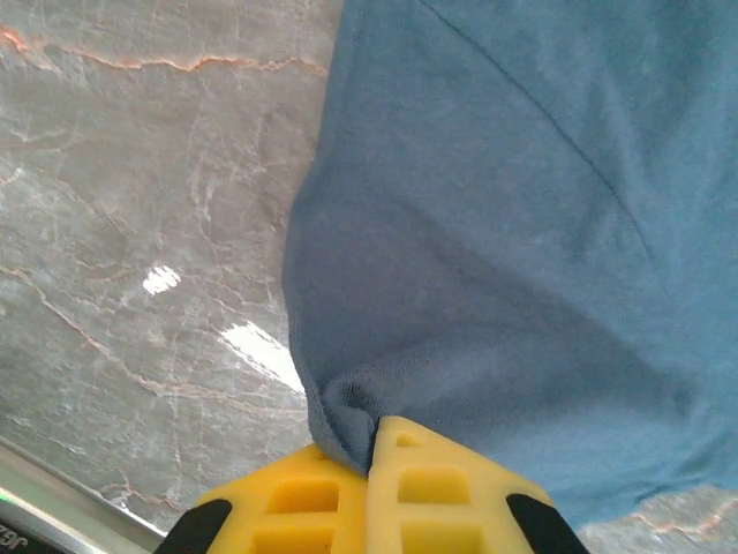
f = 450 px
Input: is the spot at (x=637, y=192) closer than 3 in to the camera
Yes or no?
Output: no
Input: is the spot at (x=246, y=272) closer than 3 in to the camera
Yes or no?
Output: no
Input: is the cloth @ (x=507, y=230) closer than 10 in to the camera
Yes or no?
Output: yes
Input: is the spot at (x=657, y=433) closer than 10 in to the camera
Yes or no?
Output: yes
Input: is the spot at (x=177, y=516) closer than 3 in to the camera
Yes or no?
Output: no
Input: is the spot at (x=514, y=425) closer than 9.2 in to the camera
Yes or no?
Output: yes
